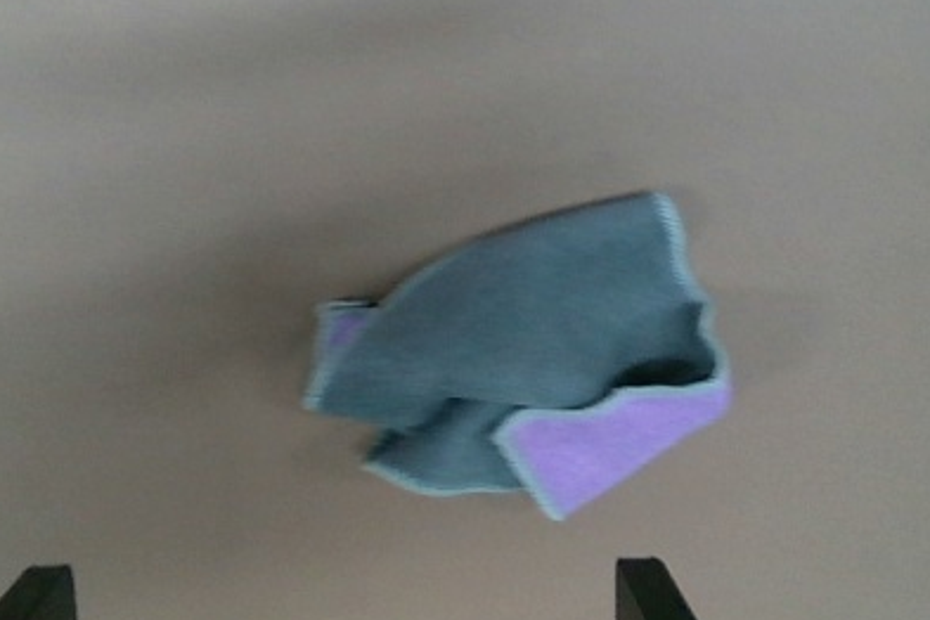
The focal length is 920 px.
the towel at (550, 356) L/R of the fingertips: right
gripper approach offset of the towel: 0.228 meters
